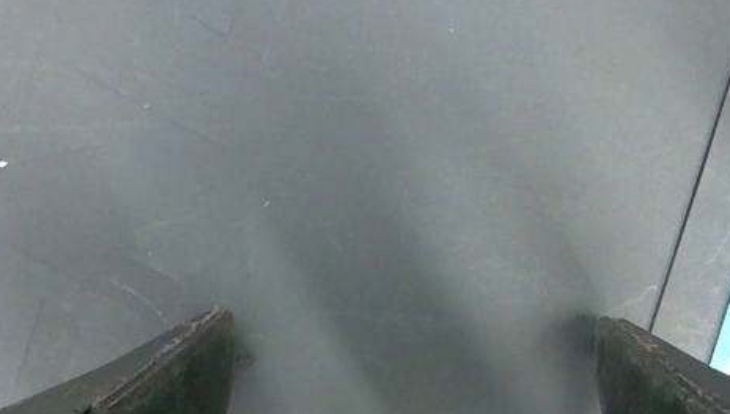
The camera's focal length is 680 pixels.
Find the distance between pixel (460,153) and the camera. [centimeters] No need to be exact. 15 cm, roughly.
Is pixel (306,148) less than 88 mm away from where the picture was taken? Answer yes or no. No
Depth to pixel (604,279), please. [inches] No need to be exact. The camera is 6 in from pixel (604,279).
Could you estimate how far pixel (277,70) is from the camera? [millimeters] Estimated at 155 mm.
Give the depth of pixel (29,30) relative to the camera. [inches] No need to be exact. The camera is 6 in from pixel (29,30).
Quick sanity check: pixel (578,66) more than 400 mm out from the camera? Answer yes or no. No
